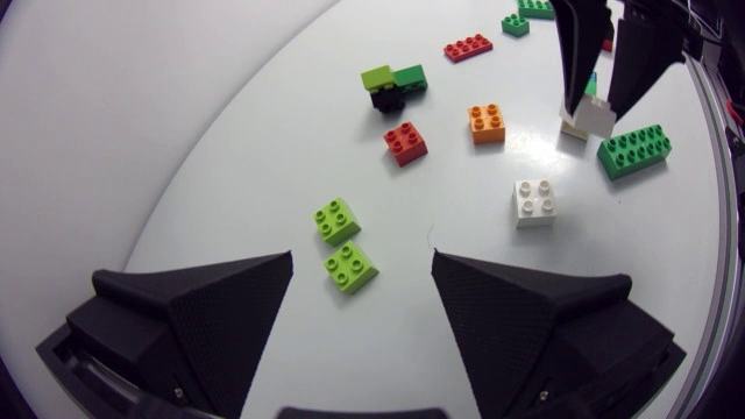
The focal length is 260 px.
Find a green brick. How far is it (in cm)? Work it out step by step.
Location: (350, 268)
Opposite edges: (337, 253), (362, 285)
Size in pixels = sqrt((362 - 337)**2 + (285 - 253)**2) = 41 px
Physical size ~ 3.3 cm
Distance from the camera = focal length * physical size / size in pixels = 260 * 3.3 / 41 = 20.9 cm
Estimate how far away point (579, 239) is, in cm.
14.9
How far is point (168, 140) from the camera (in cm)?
48.5
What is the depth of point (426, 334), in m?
0.170
